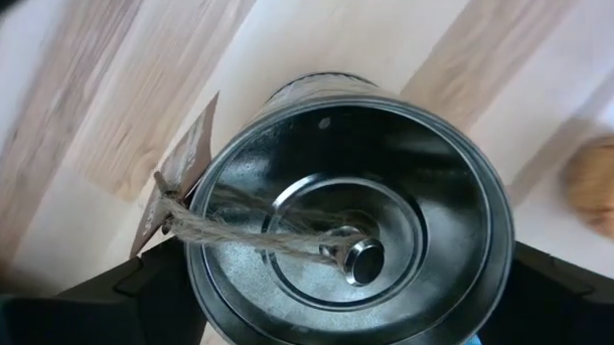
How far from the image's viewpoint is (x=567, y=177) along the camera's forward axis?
0.198m

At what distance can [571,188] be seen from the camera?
7.48 inches

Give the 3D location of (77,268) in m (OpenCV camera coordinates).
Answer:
(-0.139, 0.058, 0.194)

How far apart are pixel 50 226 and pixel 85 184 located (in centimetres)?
3.4

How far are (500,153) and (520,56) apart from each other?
5.7 cm

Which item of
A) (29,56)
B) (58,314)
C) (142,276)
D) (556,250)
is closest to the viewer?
(58,314)

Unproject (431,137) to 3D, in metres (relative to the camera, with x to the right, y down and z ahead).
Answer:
(0.027, -0.008, 0.072)

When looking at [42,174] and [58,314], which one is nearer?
[58,314]

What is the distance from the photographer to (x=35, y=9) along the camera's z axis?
0.155m

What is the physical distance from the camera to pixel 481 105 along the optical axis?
0.630 feet

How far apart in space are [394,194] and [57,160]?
185mm

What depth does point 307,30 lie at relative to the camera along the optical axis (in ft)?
0.559

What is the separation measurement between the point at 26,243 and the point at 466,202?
232mm

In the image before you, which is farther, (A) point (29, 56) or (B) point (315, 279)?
(A) point (29, 56)

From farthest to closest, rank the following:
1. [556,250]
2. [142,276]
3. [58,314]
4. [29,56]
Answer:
[556,250], [29,56], [142,276], [58,314]

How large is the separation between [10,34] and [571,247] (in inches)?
14.20

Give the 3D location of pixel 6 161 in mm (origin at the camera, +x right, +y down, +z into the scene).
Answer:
(-162, -6, 173)

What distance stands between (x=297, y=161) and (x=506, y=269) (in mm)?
53

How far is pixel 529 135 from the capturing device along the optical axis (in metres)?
0.201

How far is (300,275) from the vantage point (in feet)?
0.262

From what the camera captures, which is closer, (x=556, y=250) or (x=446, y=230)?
(x=446, y=230)

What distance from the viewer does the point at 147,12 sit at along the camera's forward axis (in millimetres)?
160

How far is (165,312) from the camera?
0.219 feet
